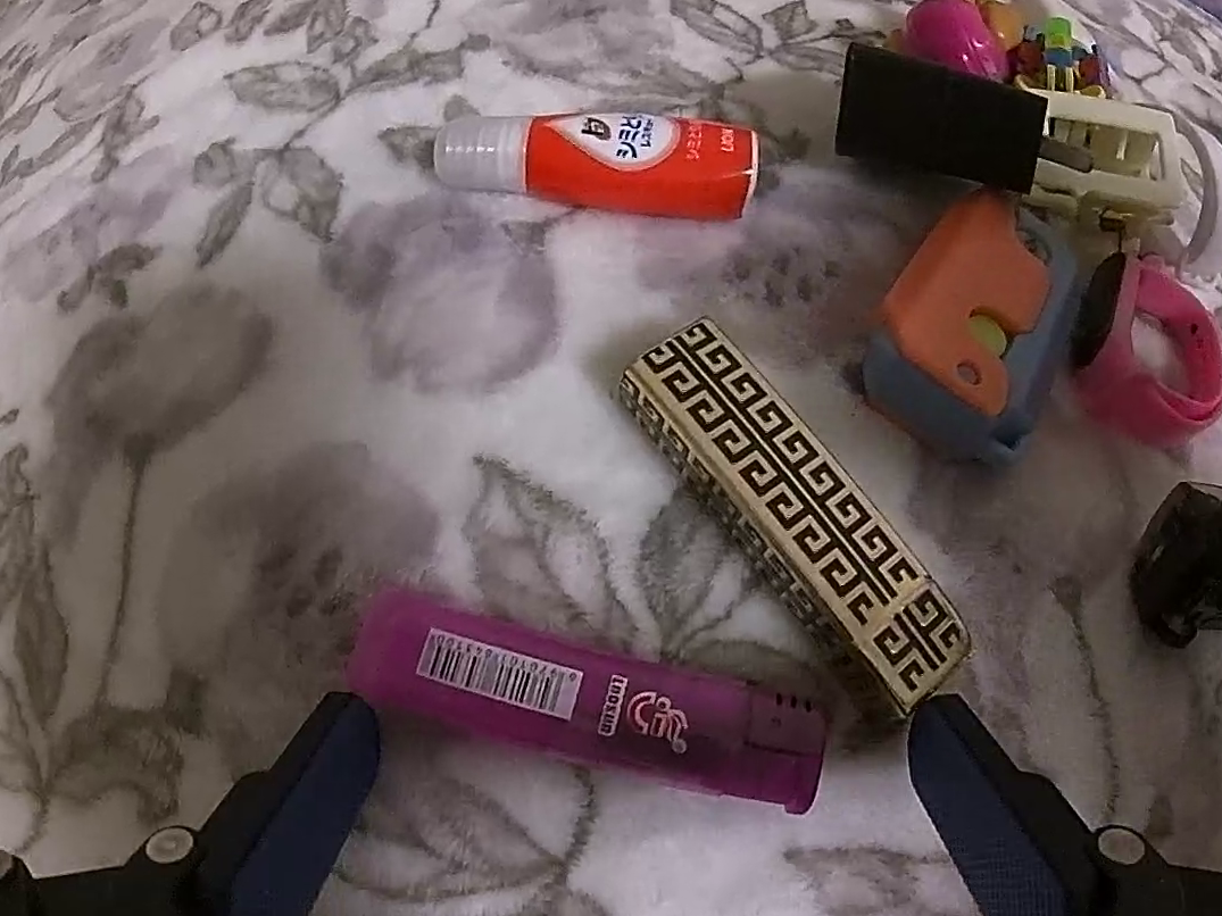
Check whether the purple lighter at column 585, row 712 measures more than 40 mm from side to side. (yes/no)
No.
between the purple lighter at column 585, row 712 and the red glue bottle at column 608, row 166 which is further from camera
The red glue bottle, I'd say.
